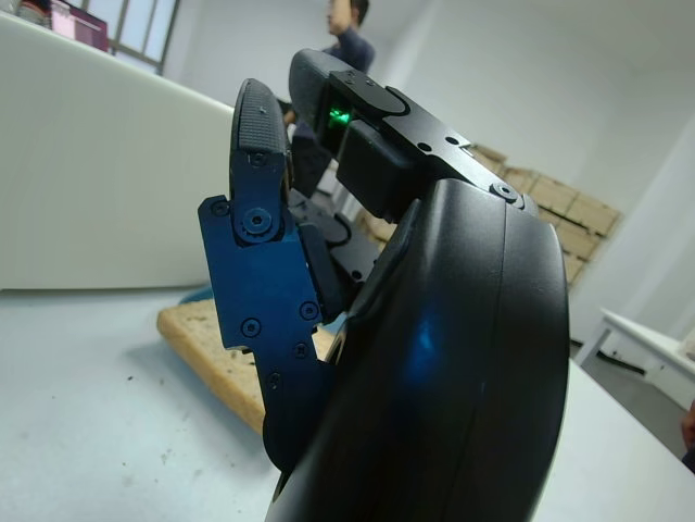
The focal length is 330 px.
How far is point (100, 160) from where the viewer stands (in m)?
0.212

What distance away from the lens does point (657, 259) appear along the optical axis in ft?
9.751

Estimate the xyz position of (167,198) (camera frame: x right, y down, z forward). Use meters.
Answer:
(-0.133, -0.046, 0.255)

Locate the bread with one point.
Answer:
(224, 359)

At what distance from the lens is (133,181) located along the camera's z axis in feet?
0.762

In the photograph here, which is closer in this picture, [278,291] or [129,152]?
[278,291]

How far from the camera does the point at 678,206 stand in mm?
2802

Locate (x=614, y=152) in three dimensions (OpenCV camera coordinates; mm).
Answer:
(2606, -984, 3056)

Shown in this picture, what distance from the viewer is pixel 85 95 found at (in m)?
0.191

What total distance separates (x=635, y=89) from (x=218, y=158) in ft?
13.550

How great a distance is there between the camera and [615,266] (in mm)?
3175

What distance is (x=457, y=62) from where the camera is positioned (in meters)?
2.994

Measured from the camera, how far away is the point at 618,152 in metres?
3.031

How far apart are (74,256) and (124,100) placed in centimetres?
11.2

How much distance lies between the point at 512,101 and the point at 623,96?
998 millimetres

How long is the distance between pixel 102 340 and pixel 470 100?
3.555 meters

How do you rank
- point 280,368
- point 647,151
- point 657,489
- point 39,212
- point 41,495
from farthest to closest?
point 647,151 → point 657,489 → point 39,212 → point 41,495 → point 280,368

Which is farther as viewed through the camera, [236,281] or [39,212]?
[39,212]
